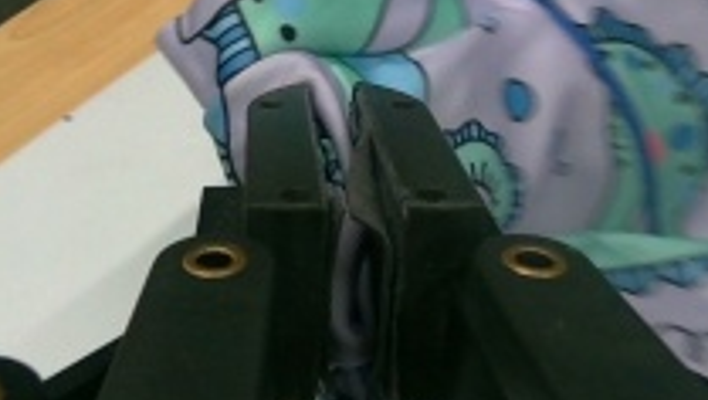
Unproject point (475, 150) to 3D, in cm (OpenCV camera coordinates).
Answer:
(1.9, -0.8, 11.8)

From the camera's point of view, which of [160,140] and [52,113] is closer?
[160,140]

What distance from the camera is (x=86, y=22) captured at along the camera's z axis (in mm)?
309

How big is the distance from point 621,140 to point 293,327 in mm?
86

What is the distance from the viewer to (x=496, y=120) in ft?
0.40

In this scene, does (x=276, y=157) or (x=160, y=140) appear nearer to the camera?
(x=276, y=157)

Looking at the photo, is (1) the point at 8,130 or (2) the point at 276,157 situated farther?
(1) the point at 8,130

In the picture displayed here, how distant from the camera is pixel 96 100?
0.25 m

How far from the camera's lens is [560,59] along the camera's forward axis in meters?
0.14

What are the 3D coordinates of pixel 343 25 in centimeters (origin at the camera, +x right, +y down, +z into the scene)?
(-0.2, -2.5, 10.4)

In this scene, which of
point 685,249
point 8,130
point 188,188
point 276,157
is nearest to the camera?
point 276,157

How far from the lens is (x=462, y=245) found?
7.8 cm

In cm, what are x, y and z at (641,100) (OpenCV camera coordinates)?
(5.4, -1.9, 14.6)

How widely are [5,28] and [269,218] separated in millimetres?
290

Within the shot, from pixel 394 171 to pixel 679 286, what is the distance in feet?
0.27

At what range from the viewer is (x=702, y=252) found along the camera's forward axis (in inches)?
5.62

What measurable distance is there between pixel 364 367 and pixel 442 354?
0.040ft

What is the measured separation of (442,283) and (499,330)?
0.041ft

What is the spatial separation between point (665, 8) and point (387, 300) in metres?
0.10

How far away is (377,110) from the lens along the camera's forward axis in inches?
3.60

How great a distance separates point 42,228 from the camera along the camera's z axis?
0.719 feet

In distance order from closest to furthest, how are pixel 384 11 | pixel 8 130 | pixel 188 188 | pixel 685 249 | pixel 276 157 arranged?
pixel 276 157 → pixel 384 11 → pixel 685 249 → pixel 188 188 → pixel 8 130

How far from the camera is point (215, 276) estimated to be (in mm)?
69
